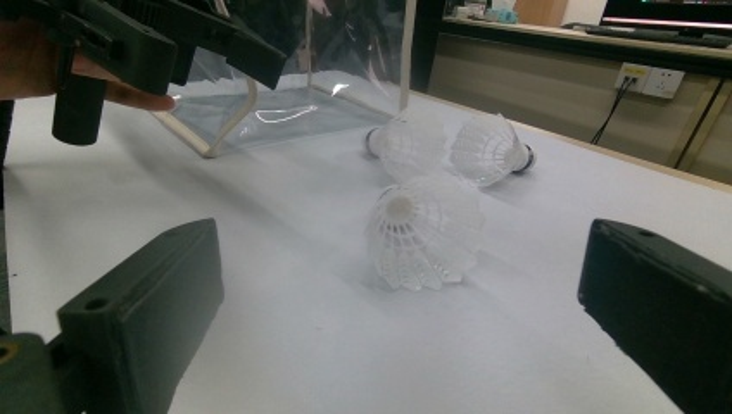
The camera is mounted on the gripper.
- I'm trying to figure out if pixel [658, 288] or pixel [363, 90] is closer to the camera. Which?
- pixel [658, 288]
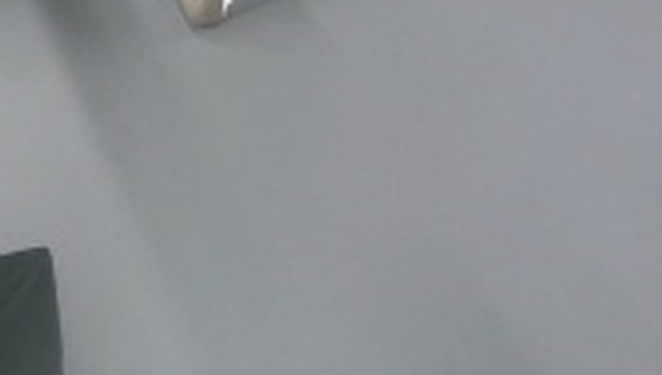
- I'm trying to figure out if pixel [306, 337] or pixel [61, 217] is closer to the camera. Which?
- pixel [306, 337]
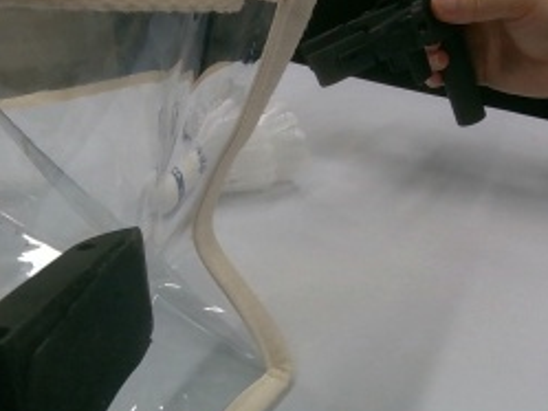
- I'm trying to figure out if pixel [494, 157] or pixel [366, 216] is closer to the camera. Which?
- pixel [366, 216]
